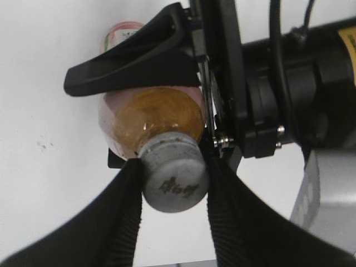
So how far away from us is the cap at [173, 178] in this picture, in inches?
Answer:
4.1 inches
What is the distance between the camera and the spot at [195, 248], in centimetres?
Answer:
50.2 centimetres
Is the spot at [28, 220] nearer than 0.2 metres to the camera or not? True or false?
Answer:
false
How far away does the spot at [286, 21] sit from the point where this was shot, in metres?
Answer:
0.332 metres
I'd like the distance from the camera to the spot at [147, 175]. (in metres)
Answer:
0.105 metres
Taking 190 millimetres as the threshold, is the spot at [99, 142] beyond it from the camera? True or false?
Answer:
true
